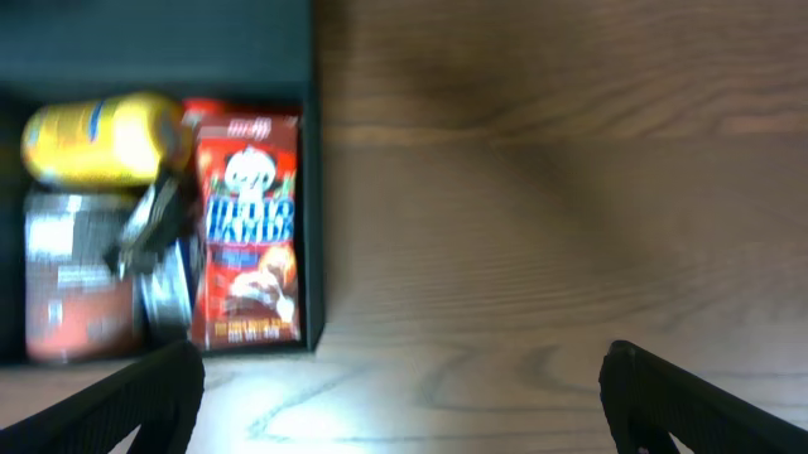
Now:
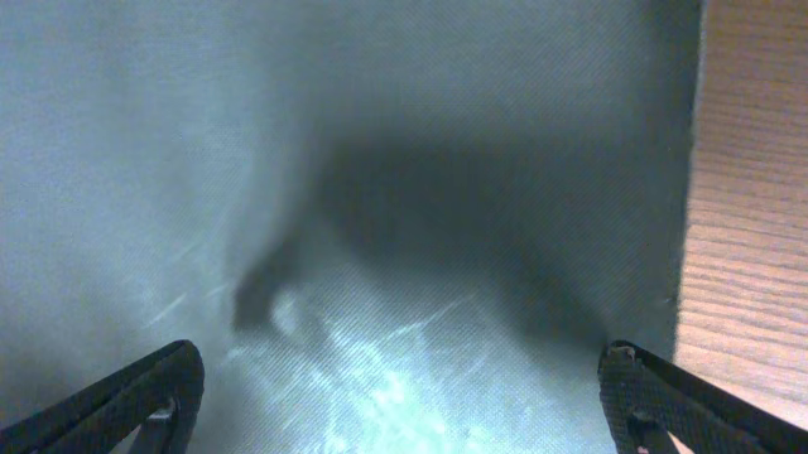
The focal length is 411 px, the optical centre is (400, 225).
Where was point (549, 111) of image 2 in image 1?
[370, 223]
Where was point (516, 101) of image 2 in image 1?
[353, 222]
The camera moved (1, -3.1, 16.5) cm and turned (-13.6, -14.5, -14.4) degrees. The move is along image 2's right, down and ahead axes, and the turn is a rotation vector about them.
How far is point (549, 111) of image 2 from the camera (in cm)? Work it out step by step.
Same point in image 1: (370, 223)
Lens distortion: small
Without the rotation = (370, 223) rotated by (13.6, 14.5, 14.4) degrees = (489, 129)
Shift in x = 489 - 549 = -60 px
Pixels from centre = 489 - 400 = 89 px
Depth = (focal length × move right - pixels from centre × move ahead) / shift = (411 × 1 - 89 × 16.5) / (-60) = (411 - 1468.5) / (-60) = -1057.5 / (-60) = 17.6 cm
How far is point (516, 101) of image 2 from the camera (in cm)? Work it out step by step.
Same point in image 1: (353, 222)
Lens distortion: small
Without the rotation = (353, 222) rotated by (13.6, 14.5, 14.4) degrees = (472, 124)
Shift in x = 472 - 516 = -44 px
Pixels from centre = 472 - 400 = 72 px
Depth = (focal length × move right - pixels from centre × move ahead) / shift = (411 × 1 - 72 × 16.5) / (-44) = (411 - 1188) / (-44) = -777 / (-44) = 17.7 cm
